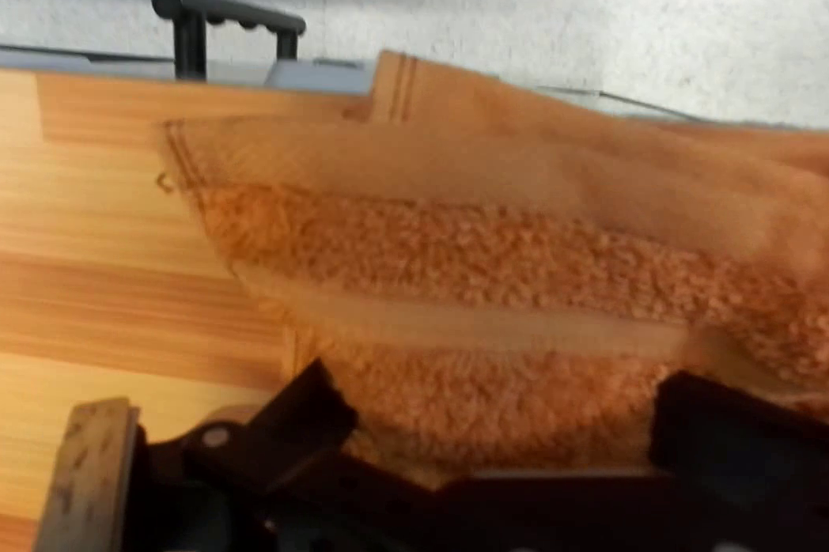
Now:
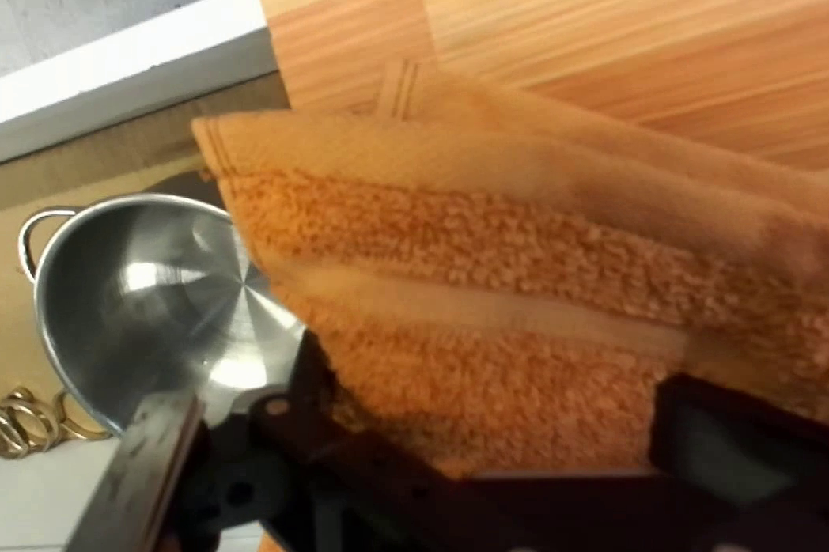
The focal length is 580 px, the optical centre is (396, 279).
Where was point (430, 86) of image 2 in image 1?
moved
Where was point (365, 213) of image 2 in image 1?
moved
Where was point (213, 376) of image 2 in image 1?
out of view
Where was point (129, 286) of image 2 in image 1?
out of view
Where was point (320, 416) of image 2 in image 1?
on the gripper
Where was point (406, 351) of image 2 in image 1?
moved
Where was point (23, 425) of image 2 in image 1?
out of view
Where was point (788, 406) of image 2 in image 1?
on the gripper
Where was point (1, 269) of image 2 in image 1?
out of view
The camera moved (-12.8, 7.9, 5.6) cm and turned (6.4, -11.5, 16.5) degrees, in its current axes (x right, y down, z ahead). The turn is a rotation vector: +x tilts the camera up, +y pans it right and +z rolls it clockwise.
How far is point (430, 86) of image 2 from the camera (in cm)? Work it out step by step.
Match in image 1: it moved, so can't triangulate
Depth ≈ 12.4 cm
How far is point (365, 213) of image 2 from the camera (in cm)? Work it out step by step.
Match in image 1: it moved, so can't triangulate
Depth ≈ 12.2 cm
